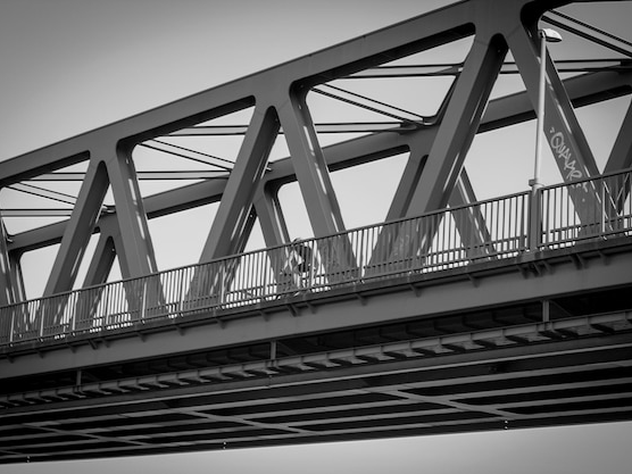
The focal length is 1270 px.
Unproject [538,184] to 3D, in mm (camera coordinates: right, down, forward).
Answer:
(4604, -1083, 26214)

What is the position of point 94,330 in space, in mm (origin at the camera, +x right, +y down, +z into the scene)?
(-6527, 2752, 37460)

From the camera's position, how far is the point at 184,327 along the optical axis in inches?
1304

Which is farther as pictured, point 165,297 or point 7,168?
point 7,168

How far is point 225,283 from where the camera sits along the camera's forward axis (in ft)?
109

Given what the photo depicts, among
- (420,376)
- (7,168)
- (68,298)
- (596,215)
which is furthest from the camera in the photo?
(7,168)

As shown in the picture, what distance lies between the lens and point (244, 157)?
34.9 metres

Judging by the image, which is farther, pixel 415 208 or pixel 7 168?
pixel 7 168

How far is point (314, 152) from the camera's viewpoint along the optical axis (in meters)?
33.7

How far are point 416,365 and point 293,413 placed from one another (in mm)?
9835

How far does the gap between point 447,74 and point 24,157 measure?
627 inches

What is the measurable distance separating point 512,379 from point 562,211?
7.09 m

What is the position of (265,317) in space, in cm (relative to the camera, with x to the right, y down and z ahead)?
(-123, 197, 3092)

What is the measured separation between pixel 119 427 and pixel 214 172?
35.0ft

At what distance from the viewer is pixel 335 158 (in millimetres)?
47308

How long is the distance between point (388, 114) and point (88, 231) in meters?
10.6

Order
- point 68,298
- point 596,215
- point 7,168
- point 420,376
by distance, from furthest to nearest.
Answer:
point 7,168 > point 68,298 > point 420,376 > point 596,215

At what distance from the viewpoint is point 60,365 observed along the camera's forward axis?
3716cm

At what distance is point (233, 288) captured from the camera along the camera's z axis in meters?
33.3

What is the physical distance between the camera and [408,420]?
39978 millimetres

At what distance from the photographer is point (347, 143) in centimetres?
4705

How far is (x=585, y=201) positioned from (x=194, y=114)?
14831 mm

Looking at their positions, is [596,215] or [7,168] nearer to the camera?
[596,215]
